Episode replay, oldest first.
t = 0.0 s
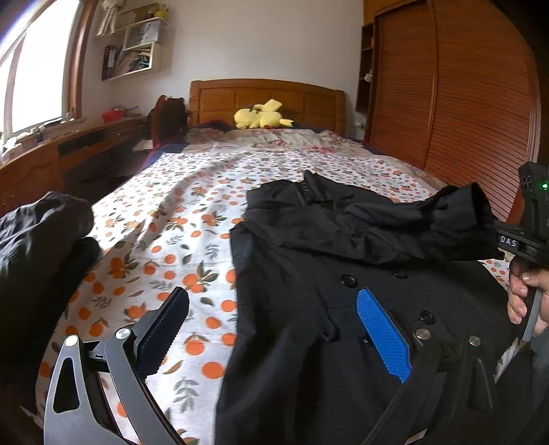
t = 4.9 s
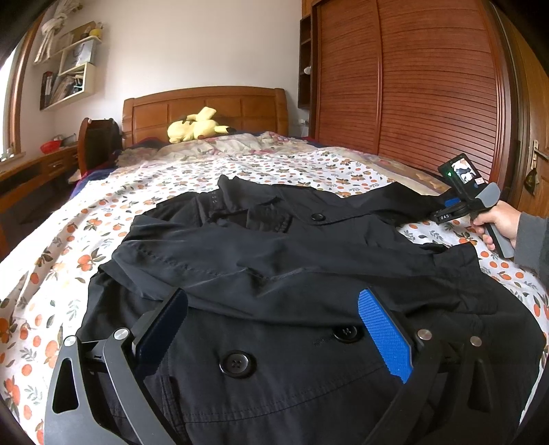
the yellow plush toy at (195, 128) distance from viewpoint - 55 inches
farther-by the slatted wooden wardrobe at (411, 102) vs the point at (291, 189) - 10 inches
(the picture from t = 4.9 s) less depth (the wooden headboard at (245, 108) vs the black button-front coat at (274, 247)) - the black button-front coat
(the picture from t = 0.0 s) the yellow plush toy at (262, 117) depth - 61 inches
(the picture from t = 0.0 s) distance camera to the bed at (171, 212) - 17 inches
